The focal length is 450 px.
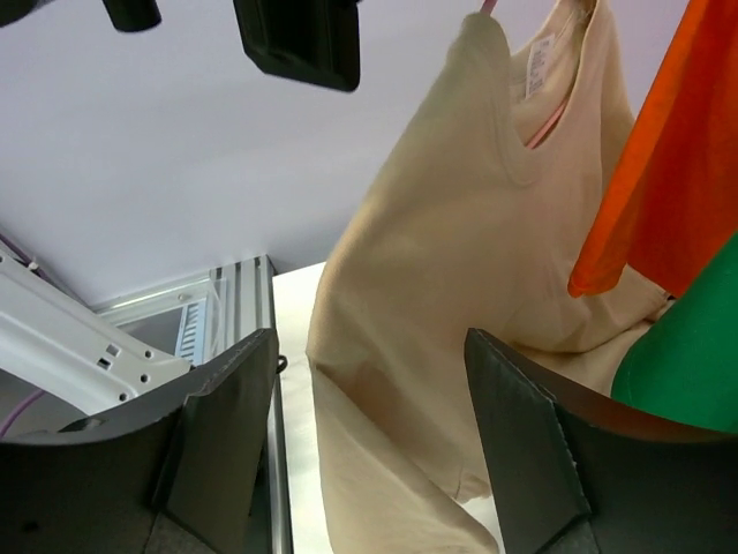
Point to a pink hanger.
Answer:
(535, 142)

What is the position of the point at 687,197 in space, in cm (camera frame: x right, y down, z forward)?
(16.8, -4.5, 23.8)

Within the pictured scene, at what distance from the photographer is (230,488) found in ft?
0.338

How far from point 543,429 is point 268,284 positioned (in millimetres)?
577

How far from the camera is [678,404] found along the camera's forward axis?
0.207 metres

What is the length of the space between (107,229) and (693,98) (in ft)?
2.048

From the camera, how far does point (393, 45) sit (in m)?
0.493

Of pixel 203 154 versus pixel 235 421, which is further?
pixel 203 154

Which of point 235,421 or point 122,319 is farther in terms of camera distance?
point 122,319

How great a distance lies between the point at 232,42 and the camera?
1.507ft

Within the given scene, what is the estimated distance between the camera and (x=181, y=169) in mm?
548

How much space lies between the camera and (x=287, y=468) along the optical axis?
451mm

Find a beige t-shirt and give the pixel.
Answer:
[461,267]

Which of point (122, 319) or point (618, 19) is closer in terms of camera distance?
point (618, 19)

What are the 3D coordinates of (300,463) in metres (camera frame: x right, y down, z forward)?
(-0.074, 0.182, 0.453)

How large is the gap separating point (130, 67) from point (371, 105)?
259 mm

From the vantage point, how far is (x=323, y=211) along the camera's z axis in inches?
25.11

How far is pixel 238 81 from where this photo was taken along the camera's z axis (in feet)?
1.603

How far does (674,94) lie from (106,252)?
0.647 metres
